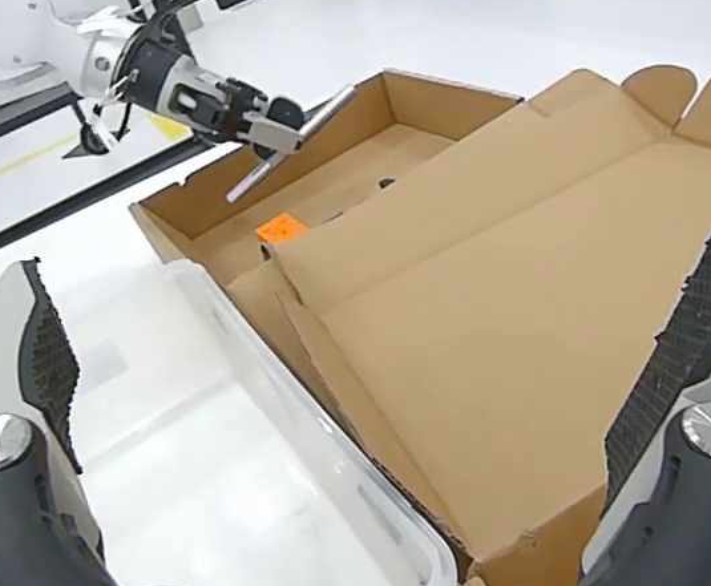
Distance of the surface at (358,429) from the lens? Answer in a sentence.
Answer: I'd say 28.5 cm.
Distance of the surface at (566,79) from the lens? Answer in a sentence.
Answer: I'd say 52.2 cm.
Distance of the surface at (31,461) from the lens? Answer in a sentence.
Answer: I'd say 8.3 cm.
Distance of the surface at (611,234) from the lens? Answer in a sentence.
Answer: I'd say 39.4 cm.
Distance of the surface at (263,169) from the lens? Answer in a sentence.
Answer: I'd say 58.3 cm.
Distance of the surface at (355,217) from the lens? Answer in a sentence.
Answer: I'd say 46.2 cm.
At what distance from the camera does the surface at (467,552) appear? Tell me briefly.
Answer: Depth: 25.6 cm.
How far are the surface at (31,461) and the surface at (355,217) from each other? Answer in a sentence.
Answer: I get 38.8 cm.
